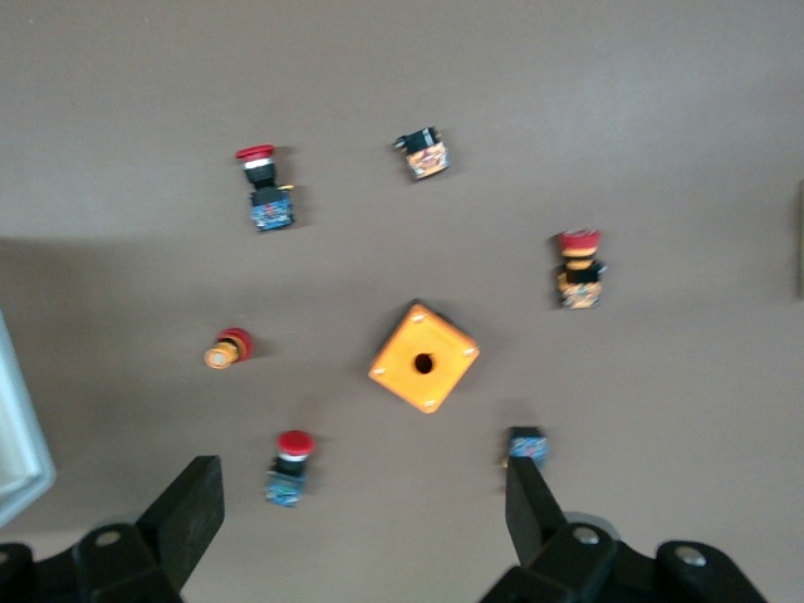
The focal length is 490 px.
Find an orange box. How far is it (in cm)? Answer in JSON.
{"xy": [429, 354], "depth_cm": 46.4}
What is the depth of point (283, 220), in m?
0.470
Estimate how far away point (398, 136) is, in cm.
47.4
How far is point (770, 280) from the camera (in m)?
0.500
